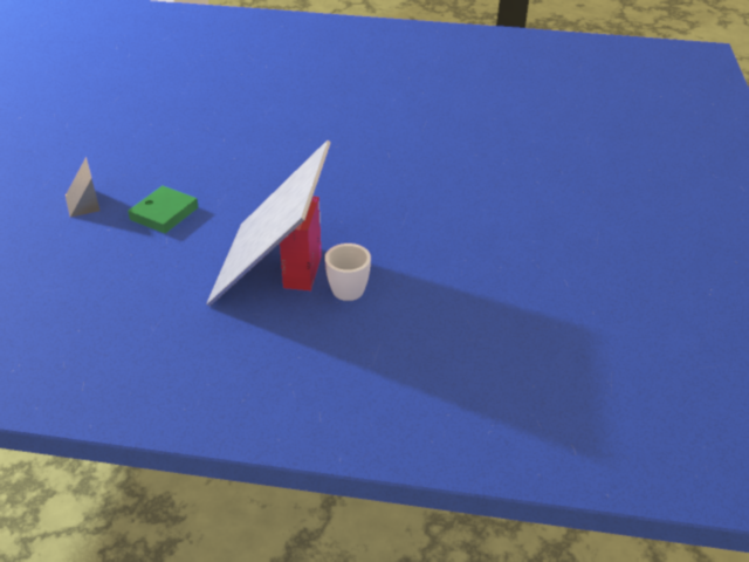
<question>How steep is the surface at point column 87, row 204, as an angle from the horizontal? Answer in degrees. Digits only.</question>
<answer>90</answer>
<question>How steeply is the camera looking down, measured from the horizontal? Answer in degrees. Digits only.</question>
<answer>41</answer>
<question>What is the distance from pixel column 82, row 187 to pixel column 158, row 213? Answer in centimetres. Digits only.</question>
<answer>10</answer>
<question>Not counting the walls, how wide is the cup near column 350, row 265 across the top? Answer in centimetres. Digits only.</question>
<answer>4</answer>
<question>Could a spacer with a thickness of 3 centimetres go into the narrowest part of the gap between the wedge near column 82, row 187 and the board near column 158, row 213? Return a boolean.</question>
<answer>True</answer>
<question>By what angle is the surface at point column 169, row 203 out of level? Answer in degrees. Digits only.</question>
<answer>0</answer>
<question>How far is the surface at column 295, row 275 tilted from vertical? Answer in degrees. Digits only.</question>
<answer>0</answer>
